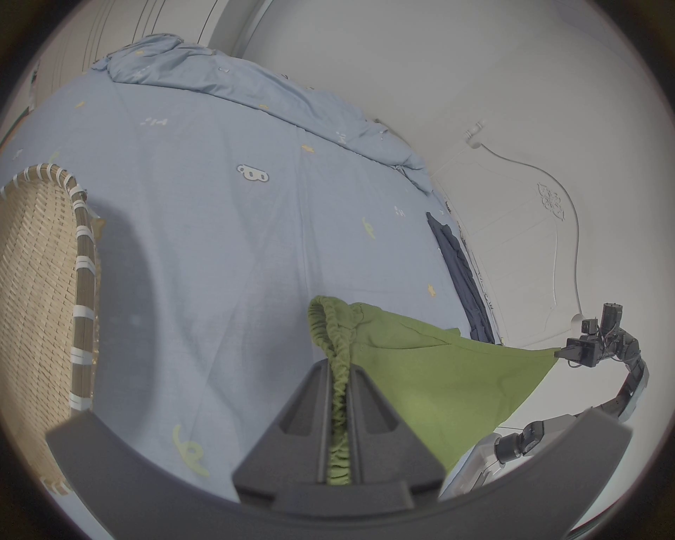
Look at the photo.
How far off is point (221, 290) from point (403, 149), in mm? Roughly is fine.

Best guess: 859mm.

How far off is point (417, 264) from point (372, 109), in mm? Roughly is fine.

Best guess: 1460mm.

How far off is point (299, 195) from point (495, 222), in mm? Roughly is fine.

Best guess: 1049mm.

